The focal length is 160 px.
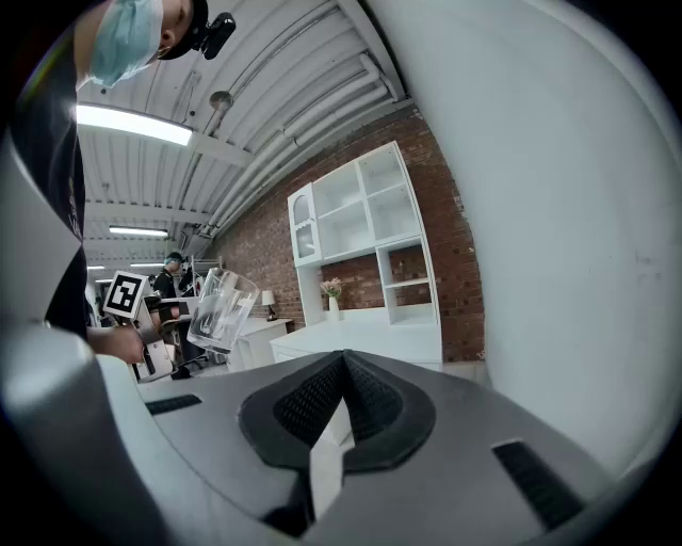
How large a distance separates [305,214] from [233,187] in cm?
148.1

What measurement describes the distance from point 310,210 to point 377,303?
0.925 meters

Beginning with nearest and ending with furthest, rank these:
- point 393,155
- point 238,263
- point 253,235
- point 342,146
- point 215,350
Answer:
point 215,350 < point 393,155 < point 342,146 < point 253,235 < point 238,263

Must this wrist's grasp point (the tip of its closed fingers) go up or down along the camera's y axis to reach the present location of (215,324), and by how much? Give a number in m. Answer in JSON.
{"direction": "down", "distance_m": 0.021}

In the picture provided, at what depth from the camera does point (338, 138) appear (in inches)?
57.90

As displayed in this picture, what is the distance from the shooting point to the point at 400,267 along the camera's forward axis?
1.191 metres

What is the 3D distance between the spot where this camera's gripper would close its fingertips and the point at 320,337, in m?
0.962

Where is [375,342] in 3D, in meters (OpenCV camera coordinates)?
(0.164, 0.361, 0.749)

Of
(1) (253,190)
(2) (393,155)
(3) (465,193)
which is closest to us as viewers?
(3) (465,193)

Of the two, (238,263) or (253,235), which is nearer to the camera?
(253,235)

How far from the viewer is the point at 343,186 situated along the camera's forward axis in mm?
1299

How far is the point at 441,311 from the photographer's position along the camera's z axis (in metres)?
1.031

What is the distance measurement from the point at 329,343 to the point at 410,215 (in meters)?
0.997

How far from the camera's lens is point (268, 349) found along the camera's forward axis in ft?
5.022

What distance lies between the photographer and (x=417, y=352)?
0.560 m

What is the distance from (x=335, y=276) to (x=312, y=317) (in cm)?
42.6

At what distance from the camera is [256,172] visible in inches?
75.81

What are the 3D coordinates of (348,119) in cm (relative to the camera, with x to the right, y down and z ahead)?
(6.1, -143.1, 120.7)

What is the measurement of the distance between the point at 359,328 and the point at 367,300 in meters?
0.351

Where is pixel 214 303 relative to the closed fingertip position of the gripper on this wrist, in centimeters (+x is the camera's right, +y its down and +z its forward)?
(-16.8, -0.7, 7.8)

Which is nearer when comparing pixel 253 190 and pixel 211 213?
pixel 253 190

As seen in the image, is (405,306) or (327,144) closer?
(405,306)

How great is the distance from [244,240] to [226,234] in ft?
3.367

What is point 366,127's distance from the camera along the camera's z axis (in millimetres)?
1301

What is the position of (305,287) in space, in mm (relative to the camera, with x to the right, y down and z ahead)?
(-322, 151, 1363)

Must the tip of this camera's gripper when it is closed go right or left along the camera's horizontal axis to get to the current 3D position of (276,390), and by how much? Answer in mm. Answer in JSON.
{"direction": "left", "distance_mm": 21}

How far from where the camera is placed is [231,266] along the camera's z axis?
2833 millimetres
